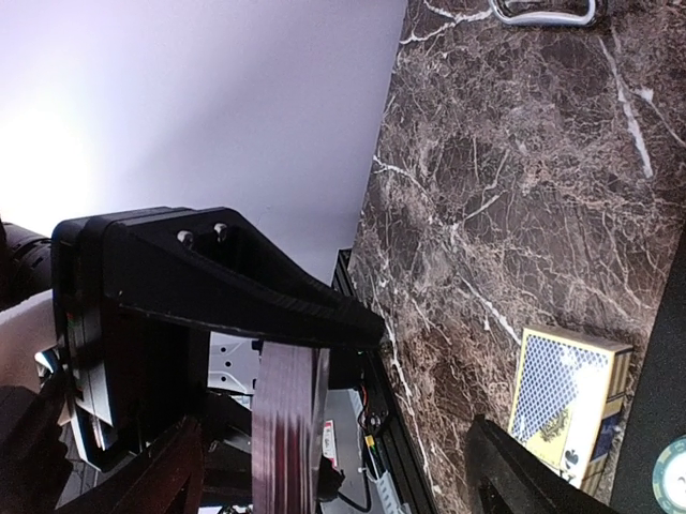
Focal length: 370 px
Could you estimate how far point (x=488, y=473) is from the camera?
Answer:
0.079 m
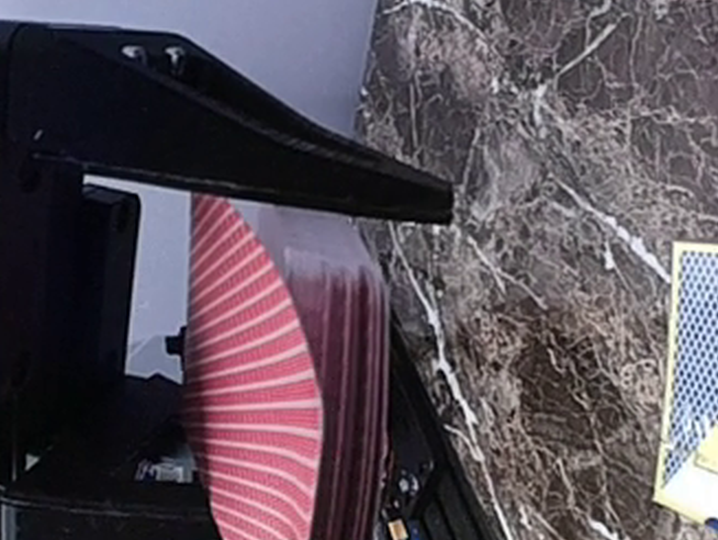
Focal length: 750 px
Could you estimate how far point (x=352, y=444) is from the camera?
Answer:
0.097 m
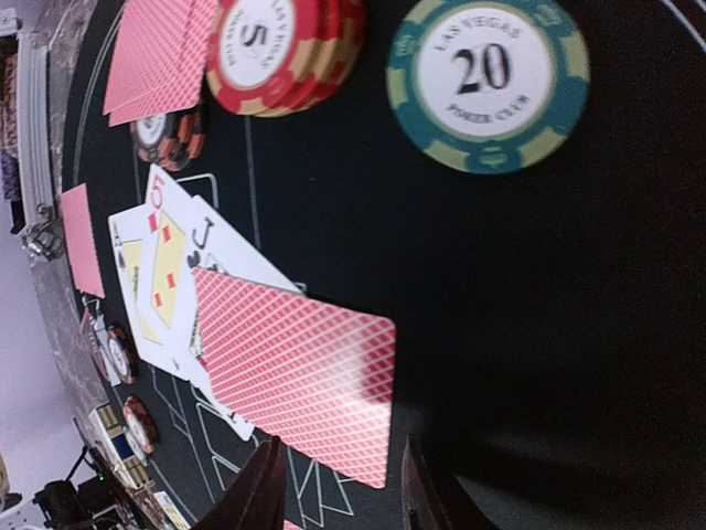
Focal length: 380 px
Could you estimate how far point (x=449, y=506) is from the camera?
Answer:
0.064 m
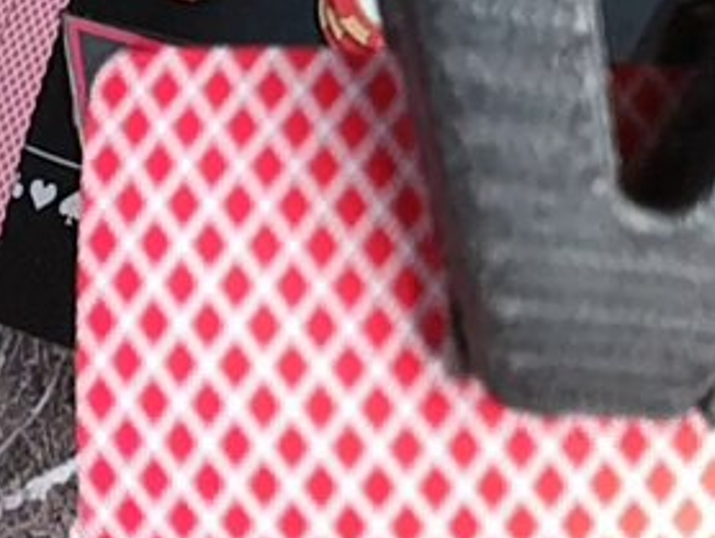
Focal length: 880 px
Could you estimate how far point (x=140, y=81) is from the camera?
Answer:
0.059 m
